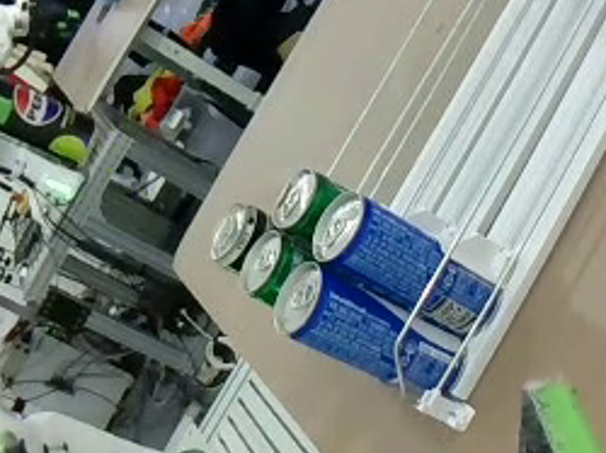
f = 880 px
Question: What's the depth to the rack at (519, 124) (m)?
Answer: 0.706 m.

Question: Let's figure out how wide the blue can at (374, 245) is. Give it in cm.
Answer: 5.0 cm.

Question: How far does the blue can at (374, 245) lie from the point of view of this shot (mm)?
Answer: 563 mm.

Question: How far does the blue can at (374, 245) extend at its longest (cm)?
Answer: 12.9 cm.

